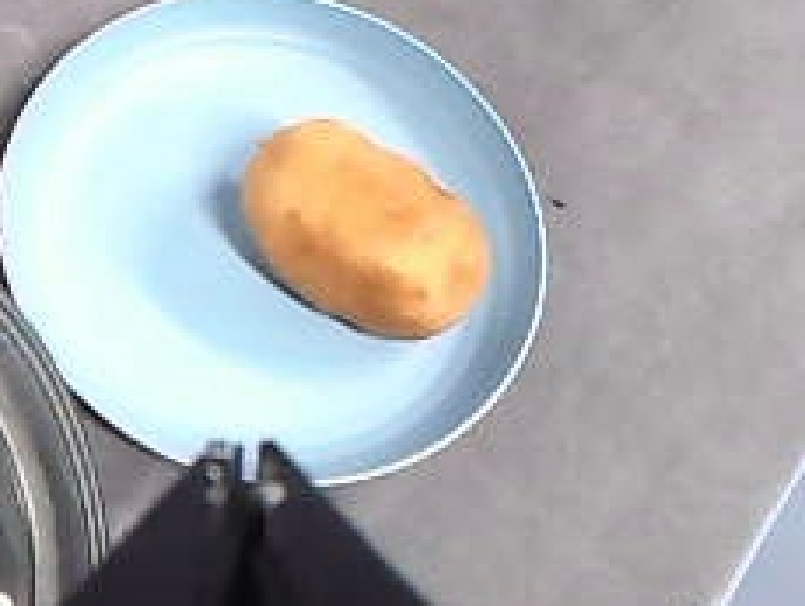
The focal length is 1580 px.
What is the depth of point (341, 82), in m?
0.630
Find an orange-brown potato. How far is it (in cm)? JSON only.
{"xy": [362, 232], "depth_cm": 55.7}
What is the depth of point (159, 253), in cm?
57.8
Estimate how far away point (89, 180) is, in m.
0.588
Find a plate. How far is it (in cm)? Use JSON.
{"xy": [127, 250], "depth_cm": 57.7}
